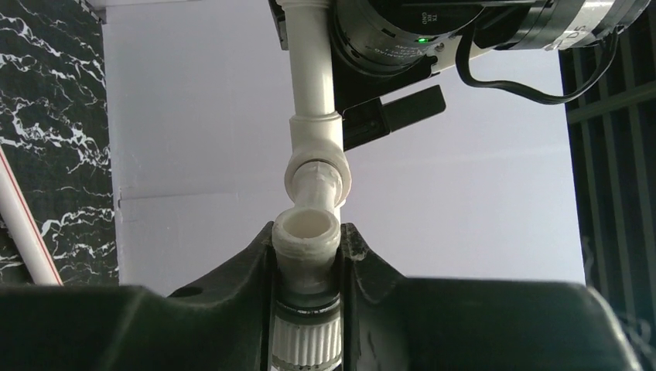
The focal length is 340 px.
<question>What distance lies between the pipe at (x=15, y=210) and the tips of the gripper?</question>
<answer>roughly 43.9 cm</answer>
